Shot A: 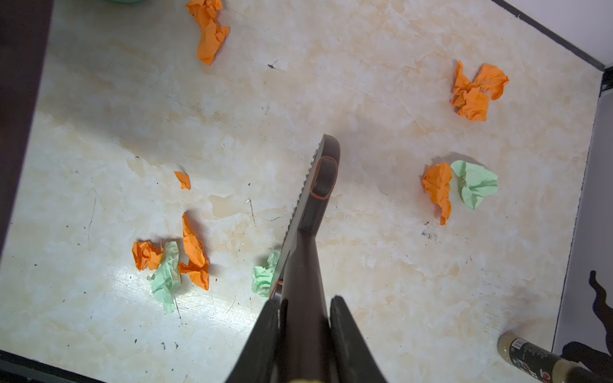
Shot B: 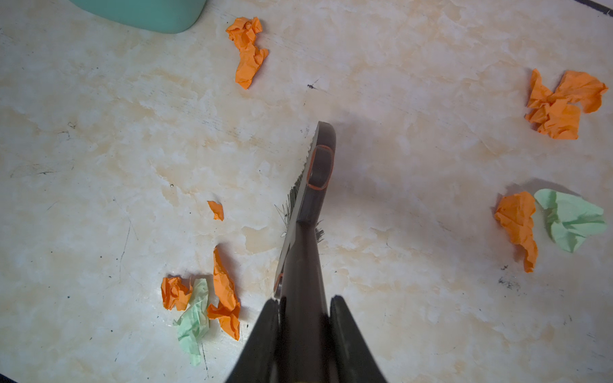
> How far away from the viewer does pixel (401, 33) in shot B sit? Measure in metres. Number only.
0.311
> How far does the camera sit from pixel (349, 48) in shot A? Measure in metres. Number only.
0.339
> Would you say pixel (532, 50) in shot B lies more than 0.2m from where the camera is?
Yes.
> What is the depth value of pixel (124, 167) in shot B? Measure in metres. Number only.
0.269
